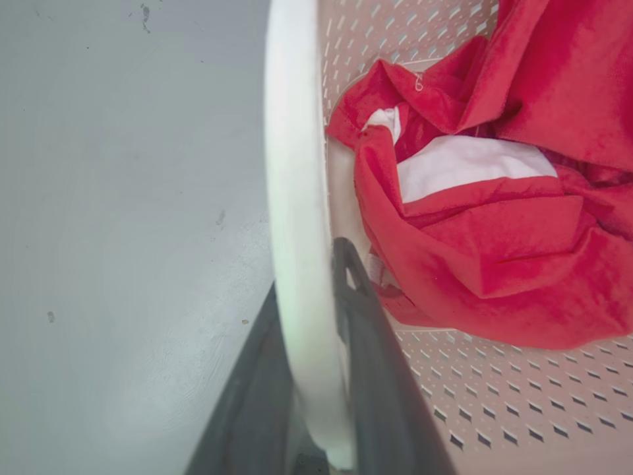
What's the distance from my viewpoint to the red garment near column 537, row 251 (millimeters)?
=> 195
